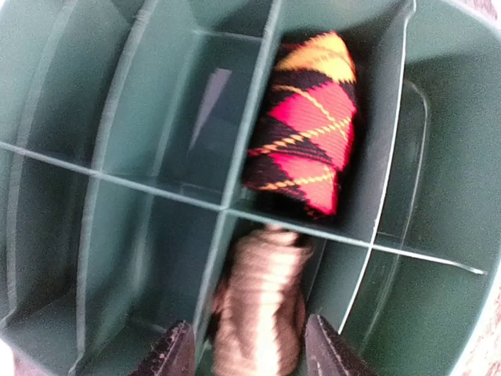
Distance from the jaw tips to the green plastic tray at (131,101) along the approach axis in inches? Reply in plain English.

Along the gripper's pointing direction, the green plastic tray lies ahead of the fingertips by 2.4 inches.

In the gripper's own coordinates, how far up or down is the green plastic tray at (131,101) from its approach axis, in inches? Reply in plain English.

The TCP, moving up or down in the gripper frame to center on the green plastic tray at (131,101), needs to go 3.1 inches up.

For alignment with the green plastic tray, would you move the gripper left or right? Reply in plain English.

The green plastic tray lies to the gripper's left.

